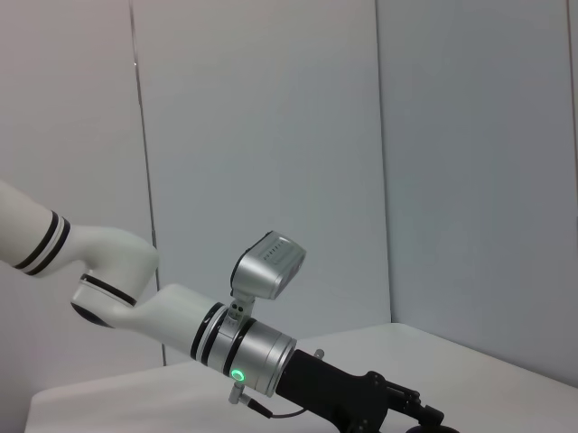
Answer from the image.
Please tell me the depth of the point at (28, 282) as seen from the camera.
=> 733 mm.
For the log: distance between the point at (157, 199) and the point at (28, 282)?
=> 200 mm.
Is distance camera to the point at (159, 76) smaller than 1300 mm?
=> Yes.
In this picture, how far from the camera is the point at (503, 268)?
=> 734 mm.
